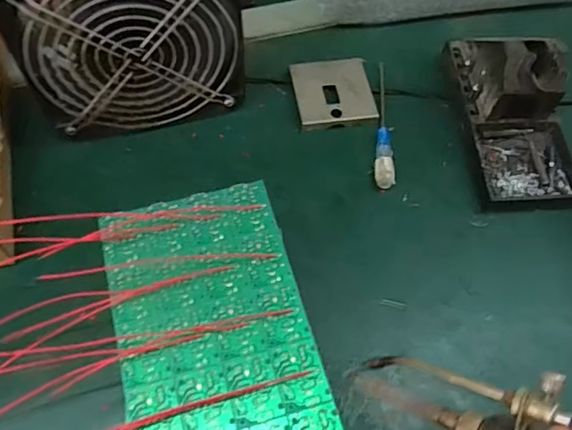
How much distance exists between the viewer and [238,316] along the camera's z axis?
29.2 cm

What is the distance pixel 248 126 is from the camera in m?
0.428

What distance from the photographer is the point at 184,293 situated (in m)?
0.298

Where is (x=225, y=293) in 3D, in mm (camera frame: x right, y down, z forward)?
(-34, 45, 299)

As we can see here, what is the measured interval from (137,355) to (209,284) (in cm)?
5.4

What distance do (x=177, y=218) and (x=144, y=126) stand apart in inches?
5.05

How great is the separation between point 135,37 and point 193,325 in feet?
0.628

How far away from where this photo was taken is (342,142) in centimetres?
42.2

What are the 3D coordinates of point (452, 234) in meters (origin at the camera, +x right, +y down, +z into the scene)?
(0.123, 0.014, 0.390)

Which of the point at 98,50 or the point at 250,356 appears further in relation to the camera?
the point at 98,50

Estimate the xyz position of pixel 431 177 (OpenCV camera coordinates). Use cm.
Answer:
(11.3, -3.0, 41.1)

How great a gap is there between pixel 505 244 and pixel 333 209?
0.420 ft

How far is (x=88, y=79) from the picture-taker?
0.363 m

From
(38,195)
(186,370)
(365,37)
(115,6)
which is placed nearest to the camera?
(186,370)

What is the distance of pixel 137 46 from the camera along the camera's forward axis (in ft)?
1.150

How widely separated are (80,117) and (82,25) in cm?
8.1

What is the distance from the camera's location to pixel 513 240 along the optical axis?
38.6cm

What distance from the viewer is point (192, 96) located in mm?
406

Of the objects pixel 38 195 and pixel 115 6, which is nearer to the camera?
pixel 115 6

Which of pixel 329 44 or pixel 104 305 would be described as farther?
pixel 329 44

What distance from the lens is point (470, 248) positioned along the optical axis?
0.385 meters

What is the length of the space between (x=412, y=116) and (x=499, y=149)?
0.073 meters

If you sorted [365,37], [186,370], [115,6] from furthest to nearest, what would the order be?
[365,37], [115,6], [186,370]
